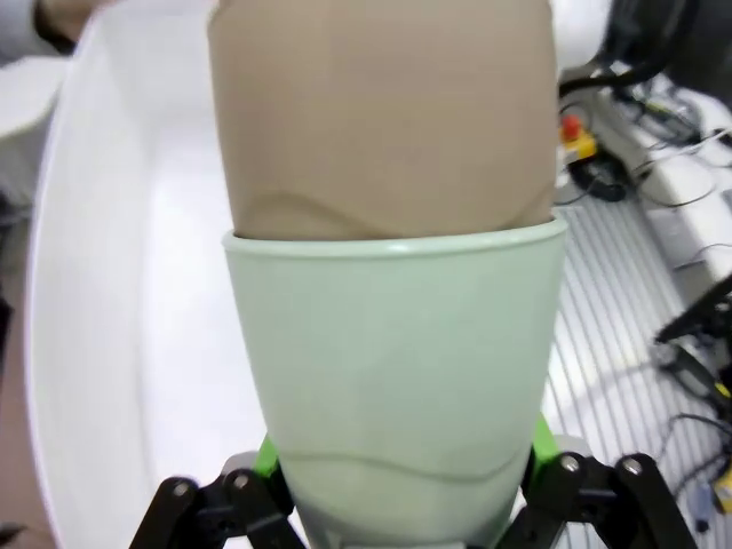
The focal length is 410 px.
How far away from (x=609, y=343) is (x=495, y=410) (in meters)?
0.633

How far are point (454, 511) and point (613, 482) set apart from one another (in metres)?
0.042

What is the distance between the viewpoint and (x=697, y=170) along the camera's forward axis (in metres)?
0.677

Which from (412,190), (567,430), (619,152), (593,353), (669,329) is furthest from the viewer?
(619,152)

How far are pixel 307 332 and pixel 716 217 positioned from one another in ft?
2.986

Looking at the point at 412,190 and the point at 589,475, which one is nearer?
the point at 412,190

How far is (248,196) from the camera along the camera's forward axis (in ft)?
0.231

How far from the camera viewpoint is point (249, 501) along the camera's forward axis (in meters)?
0.087

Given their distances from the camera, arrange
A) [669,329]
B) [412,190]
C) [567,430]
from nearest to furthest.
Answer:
1. [412,190]
2. [669,329]
3. [567,430]

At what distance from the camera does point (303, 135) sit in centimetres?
6.1

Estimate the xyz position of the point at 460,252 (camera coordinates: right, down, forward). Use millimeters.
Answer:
(14, -5, 62)

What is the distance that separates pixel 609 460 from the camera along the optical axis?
49.4cm

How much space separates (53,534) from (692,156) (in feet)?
4.216

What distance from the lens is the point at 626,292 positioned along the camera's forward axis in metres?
0.641

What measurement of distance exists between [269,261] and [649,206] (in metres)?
0.921

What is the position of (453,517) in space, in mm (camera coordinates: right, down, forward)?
(20, 55, 85)

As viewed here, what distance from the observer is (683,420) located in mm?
521

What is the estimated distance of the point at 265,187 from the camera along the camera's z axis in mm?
67

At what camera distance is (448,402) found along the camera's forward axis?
72 millimetres

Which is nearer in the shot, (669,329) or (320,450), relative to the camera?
(320,450)

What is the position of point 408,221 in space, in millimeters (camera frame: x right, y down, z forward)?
(6, -10, 63)

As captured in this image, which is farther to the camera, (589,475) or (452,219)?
(589,475)

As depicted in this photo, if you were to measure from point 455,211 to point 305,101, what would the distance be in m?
0.029
